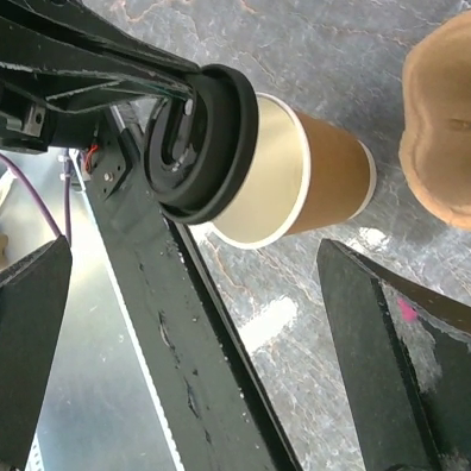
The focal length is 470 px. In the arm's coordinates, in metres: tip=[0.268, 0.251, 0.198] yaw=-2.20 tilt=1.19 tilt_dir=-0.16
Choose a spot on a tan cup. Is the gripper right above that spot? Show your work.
Tan cup: at (312, 176)
Going straight down, the gripper lands at: (434, 243)
Error right in the picture ≈ -0.024 m
Error up in the picture ≈ 0.035 m
Picture right, in the arm's axes = (cos(yaw), sin(yaw)) = (cos(-2.20), sin(-2.20)) = (-0.589, -0.808)
Picture up, in the arm's axes = (-sin(yaw), cos(yaw)) = (0.808, -0.589)
Move = error right * picture right + error up * picture up = -0.024 * (-0.589, -0.808) + 0.035 * (0.808, -0.589) = (0.042, -0.001) m
Target = tip + move = (0.268, 0.251) + (0.042, -0.001) = (0.310, 0.250) m
Distance to move = sqrt(0.042^2 + (-0.001)^2) = 0.042 m
Lined up (within 0.02 m)? 0.042 >= 0.02, so no
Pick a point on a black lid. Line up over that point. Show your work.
Black lid: at (200, 140)
Going straight down, the gripper lands at: (434, 243)
Error right in the picture ≈ -0.056 m
Error up in the picture ≈ 0.052 m
Picture right, in the arm's axes = (cos(yaw), sin(yaw)) = (cos(-2.20), sin(-2.20)) = (-0.589, -0.808)
Picture up, in the arm's axes = (-sin(yaw), cos(yaw)) = (0.808, -0.589)
Move = error right * picture right + error up * picture up = -0.056 * (-0.589, -0.808) + 0.052 * (0.808, -0.589) = (0.075, 0.015) m
Target = tip + move = (0.268, 0.251) + (0.075, 0.015) = (0.343, 0.266) m
Distance to move = sqrt(0.075^2 + 0.015^2) = 0.076 m
Already lined up (within 0.02 m)? 0.076 >= 0.02, so no
